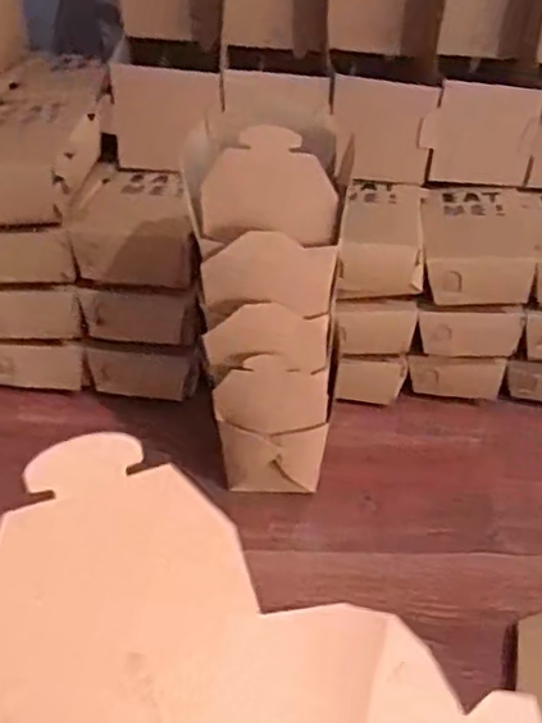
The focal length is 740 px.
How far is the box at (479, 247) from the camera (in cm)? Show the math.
Endpoints: (478, 188), (478, 305)
Real span ≈ 10.3 cm
Span in pixels = 305 - 188 = 117 px
Distance = focal length * real span / span in pixels = 740 * 10.3 / 117 = 65.1 cm
